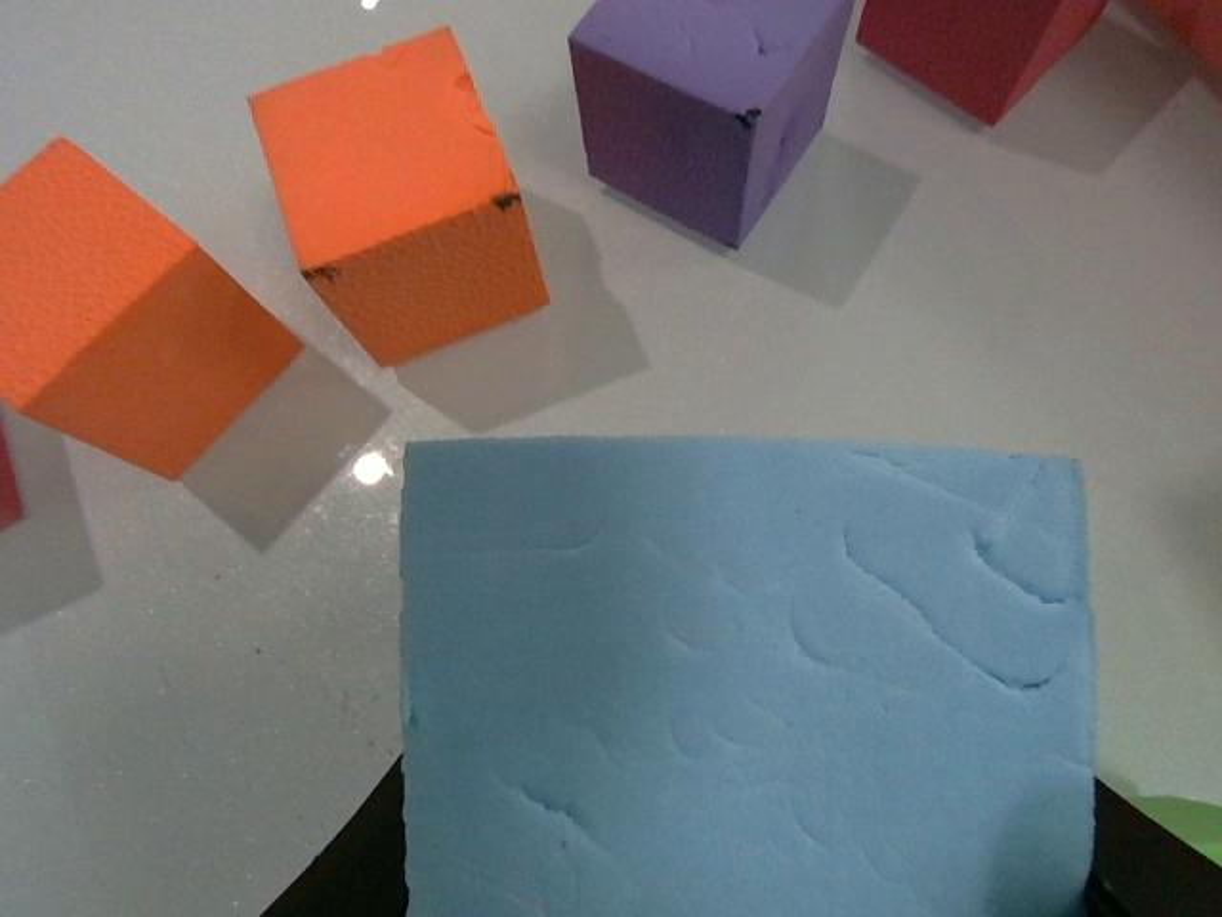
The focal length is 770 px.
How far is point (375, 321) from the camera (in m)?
0.219
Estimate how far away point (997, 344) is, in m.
0.238
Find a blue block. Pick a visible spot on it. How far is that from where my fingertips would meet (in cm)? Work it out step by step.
Where the fingertips would meet: at (677, 630), depth ≈ 10.2 cm
Blue block: at (722, 677), depth ≈ 6.2 cm
Forward = object depth - fingertip depth = 6.2 - 10.2 = -4.0 cm
Right of the fingertips ≈ 0.0 cm
Down from the fingertips ≈ -0.5 cm
Total distance = √(forward² + right² + down²) = √((-4.0)² + 0.0² + (-0.5)²) = 4.0 cm
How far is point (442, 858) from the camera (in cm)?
6.3
